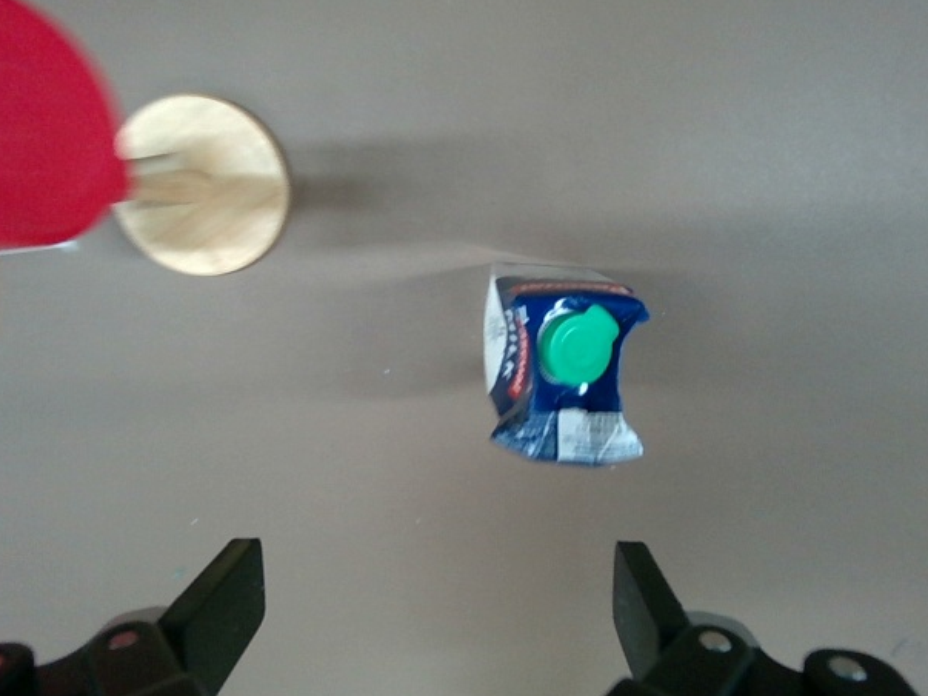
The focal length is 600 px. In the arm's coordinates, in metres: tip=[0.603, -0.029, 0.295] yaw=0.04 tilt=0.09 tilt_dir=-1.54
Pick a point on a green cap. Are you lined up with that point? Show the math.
Green cap: at (574, 341)
Spot straight below the gripper: (462, 361)
Error right in the picture ~ 0.053 m
Error up in the picture ~ 0.049 m
Picture right, in the arm's axes = (cos(yaw), sin(yaw)) = (cos(0.04), sin(0.04)) = (0.999, 0.040)
Picture up, in the arm's axes = (-sin(yaw), cos(yaw)) = (-0.040, 0.999)
Move = error right * picture right + error up * picture up = 0.053 * (0.999, 0.040) + 0.049 * (-0.040, 0.999) = (0.051, 0.051) m
New position = tip + move = (0.603, -0.029) + (0.051, 0.051) = (0.654, 0.022) m
Length of the move = sqrt(0.051**2 + 0.051**2) = 0.072 m
Lined up (within 0.02 m)? 0.072 >= 0.02, so no
